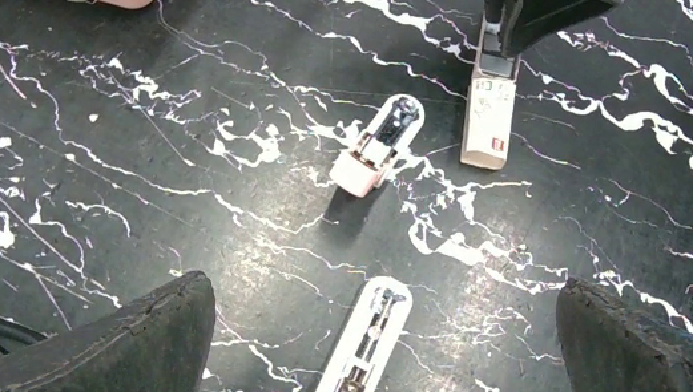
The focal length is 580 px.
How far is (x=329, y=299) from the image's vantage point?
338 mm

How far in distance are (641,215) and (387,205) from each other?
17.7 centimetres

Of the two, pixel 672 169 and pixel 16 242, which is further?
pixel 672 169

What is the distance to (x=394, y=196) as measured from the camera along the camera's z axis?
36.0 cm

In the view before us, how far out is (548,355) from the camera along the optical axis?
0.34 m

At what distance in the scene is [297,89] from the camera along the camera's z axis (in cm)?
37.2

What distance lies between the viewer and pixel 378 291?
32.7 centimetres

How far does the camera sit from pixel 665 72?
1.350 feet

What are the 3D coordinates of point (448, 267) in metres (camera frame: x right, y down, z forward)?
(0.064, 0.045, 0.352)

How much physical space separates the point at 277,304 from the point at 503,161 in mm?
163

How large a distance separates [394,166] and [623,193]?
0.16 meters

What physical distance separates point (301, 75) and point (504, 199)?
0.15 meters

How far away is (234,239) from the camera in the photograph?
13.45 inches

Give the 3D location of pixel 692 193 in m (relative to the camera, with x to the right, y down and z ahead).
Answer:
(0.245, -0.002, 0.387)

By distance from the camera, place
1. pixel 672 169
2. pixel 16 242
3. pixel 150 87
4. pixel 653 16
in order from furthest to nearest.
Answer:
pixel 653 16 → pixel 672 169 → pixel 150 87 → pixel 16 242

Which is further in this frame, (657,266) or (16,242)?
(657,266)

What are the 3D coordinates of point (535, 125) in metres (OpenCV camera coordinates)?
(0.129, -0.048, 0.386)

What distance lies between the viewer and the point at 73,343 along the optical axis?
0.10 metres

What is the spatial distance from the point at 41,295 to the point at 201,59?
0.542 ft

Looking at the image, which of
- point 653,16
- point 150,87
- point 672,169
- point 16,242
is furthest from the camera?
point 653,16

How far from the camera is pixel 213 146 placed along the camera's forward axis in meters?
0.35

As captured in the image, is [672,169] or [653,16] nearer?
[672,169]

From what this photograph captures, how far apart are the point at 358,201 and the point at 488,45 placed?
13.9 centimetres
